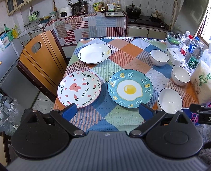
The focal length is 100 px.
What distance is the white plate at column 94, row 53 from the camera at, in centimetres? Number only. 60.5
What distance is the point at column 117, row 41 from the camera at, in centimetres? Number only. 70.3
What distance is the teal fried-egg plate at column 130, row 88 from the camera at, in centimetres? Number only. 42.6
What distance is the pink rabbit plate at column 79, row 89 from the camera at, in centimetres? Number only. 43.8
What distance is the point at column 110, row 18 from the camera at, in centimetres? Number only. 119.6
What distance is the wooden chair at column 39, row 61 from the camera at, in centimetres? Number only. 52.4
